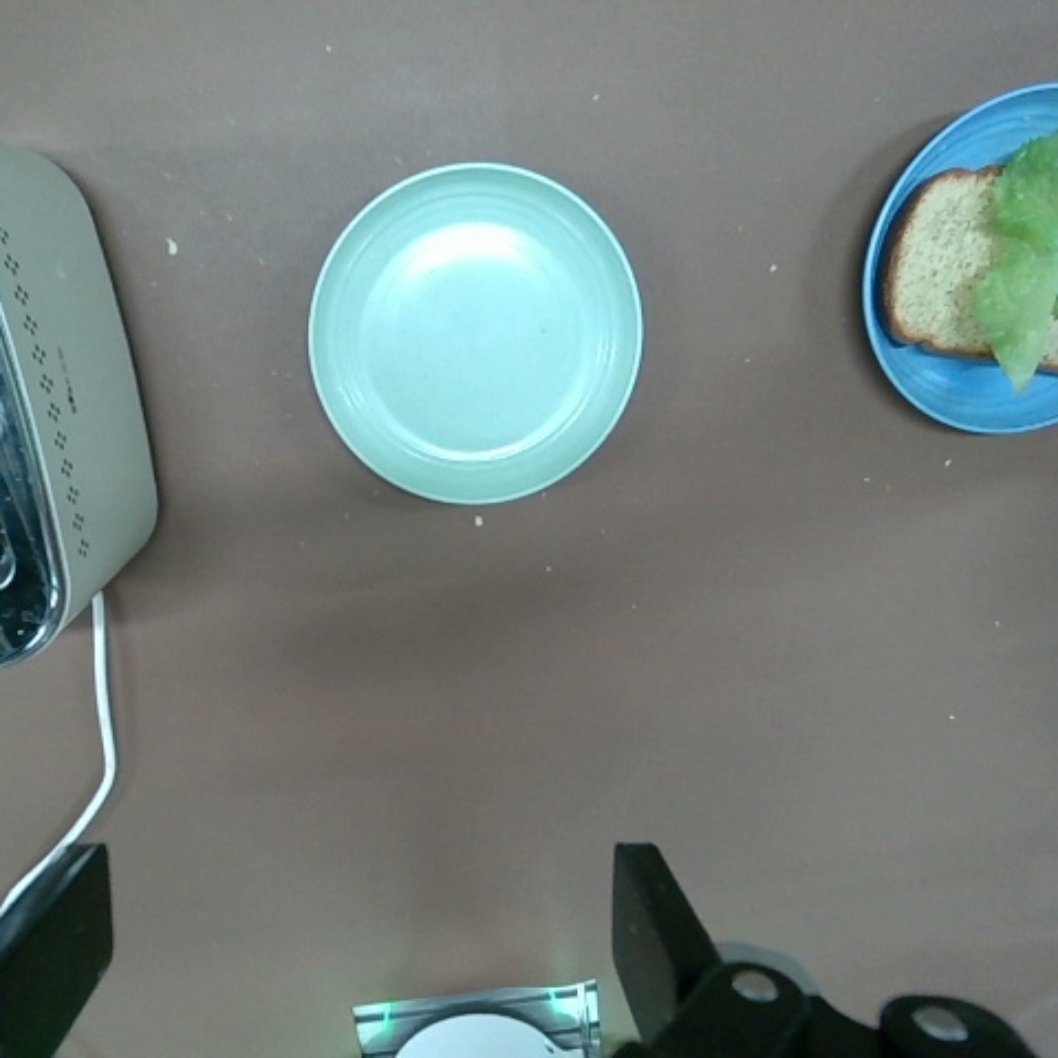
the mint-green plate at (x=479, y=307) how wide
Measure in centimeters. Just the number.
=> 19.7
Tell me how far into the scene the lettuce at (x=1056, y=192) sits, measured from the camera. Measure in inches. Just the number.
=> 18.9
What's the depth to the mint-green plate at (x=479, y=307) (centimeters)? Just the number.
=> 51.9
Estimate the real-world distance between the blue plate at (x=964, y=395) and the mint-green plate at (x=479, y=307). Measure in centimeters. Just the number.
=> 31.3
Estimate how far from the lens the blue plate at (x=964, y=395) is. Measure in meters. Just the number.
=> 0.536
